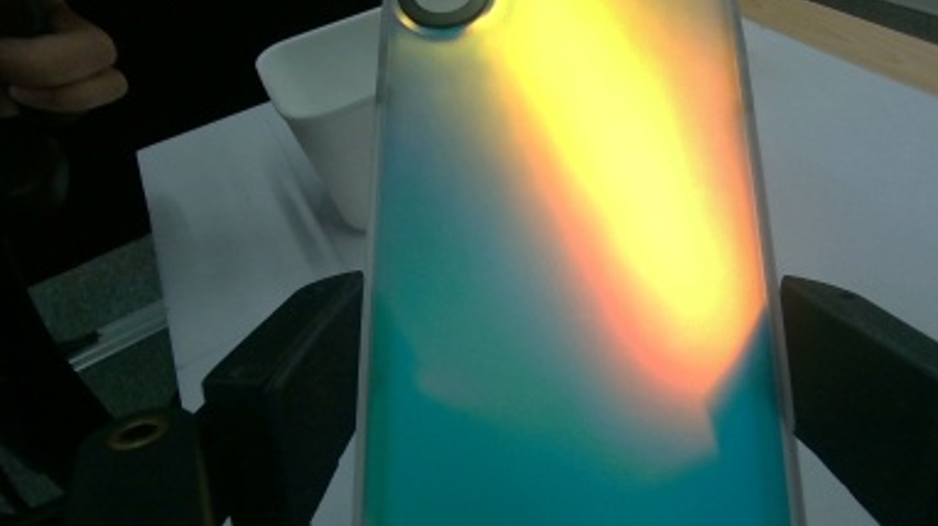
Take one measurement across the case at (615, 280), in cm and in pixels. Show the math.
True size ≈ 6.3 cm
Opposite edges: (367, 280), (777, 280)
Size in pixels = 777 − 367 = 410 px
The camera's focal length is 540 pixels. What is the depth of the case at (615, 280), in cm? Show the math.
Distance from the camera = focal length × true size ÷ size in pixels = 540 × 6.3 ÷ 410 = 8.3 cm
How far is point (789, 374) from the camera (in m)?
0.08
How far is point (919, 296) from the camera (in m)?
0.26
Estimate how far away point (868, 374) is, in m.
0.07
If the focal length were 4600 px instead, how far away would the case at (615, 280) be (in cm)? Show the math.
Distance from the camera = focal length × true size ÷ size in pixels = 4600 × 6.3 ÷ 410 = 70.7 cm
